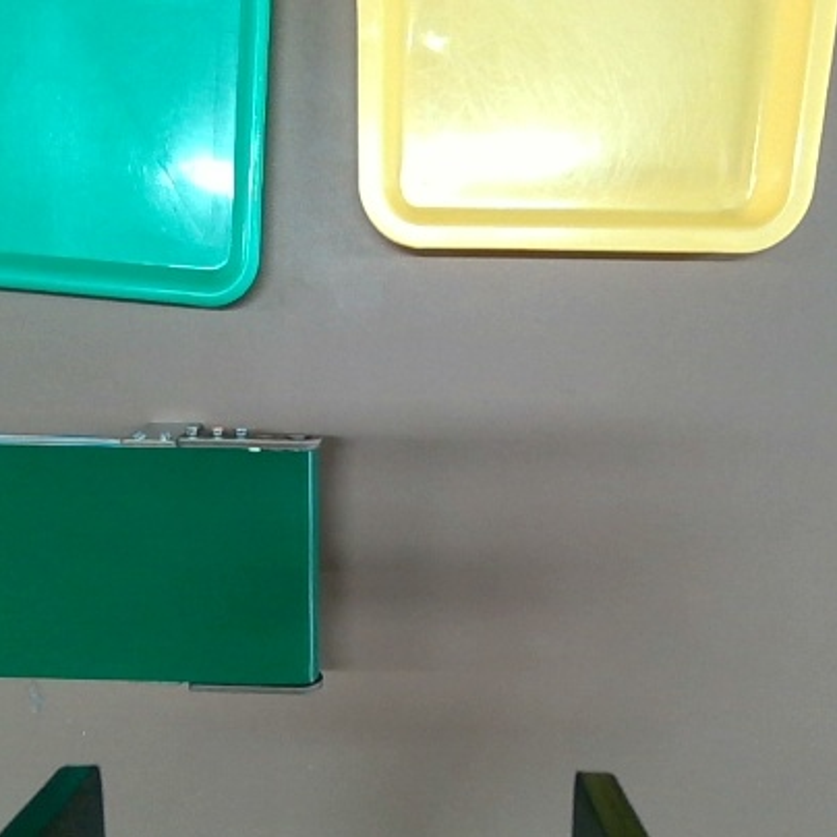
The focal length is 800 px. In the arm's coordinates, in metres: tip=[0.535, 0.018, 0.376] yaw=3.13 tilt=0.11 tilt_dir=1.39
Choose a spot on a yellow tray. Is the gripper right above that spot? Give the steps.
Yellow tray: pixel (533, 125)
Spot straight below the gripper: (387, 463)
Offset right in the picture ≈ 0.092 m
Offset up in the picture ≈ 0.207 m
Picture right, in the arm's axes = (cos(yaw), sin(yaw)) = (cos(3.13), sin(3.13)) = (-1.000, 0.012)
Picture up, in the arm's axes = (-sin(yaw), cos(yaw)) = (-0.012, -1.000)
Move = offset right × picture right + offset up × picture up = 0.092 × (-1.000, 0.012) + 0.207 × (-0.012, -1.000) = (-0.094, -0.206) m
Target = tip + move = (0.535, 0.018) + (-0.094, -0.206) = (0.441, -0.188) m
Length of the move = √((-0.094)² + (-0.206)²) = 0.226 m
Lined up (within 0.02 m)? 0.226 ≥ 0.02, so no
